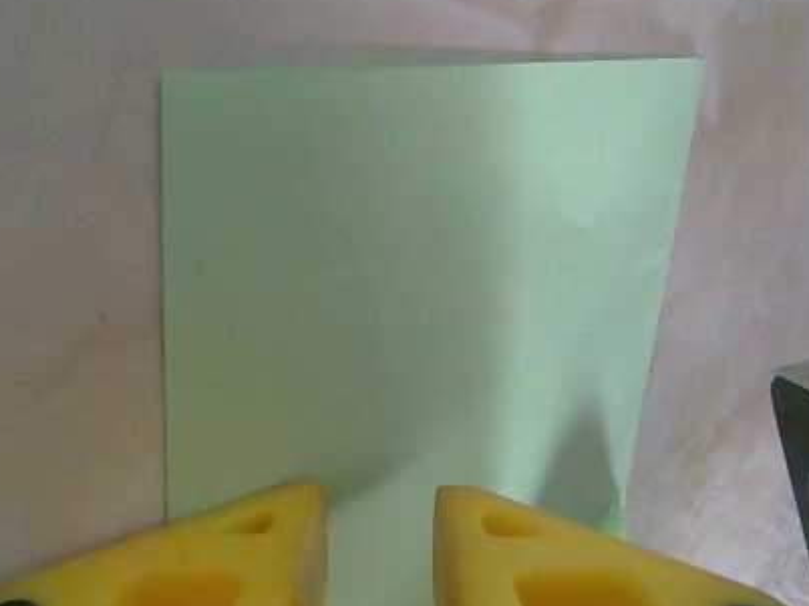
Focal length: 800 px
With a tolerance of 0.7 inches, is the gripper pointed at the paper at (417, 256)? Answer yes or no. No
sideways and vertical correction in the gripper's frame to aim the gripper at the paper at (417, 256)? Right by 5 millimeters; up by 28 millimeters
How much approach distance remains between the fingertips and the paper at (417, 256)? 15 millimeters
